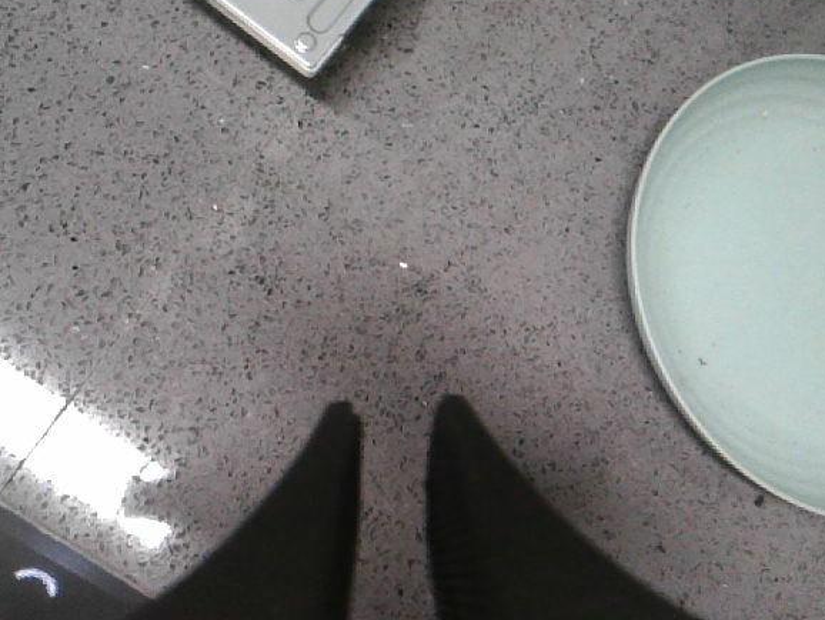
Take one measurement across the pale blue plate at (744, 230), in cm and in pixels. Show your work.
Real span ≈ 17.2 cm
Opposite edges: (742, 66), (742, 472)
Apparent span = 472 − 66 = 406 px
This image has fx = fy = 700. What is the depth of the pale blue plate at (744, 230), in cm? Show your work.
Distance from the camera = focal length × real span ÷ apparent span = 700 × 17.2 ÷ 406 = 29.7 cm
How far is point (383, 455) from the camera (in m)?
0.27
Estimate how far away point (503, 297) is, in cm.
29.2
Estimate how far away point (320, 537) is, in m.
0.07
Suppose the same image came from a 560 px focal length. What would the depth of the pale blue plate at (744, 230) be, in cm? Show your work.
Distance from the camera = focal length × real span ÷ apparent span = 560 × 17.2 ÷ 406 = 23.7 cm
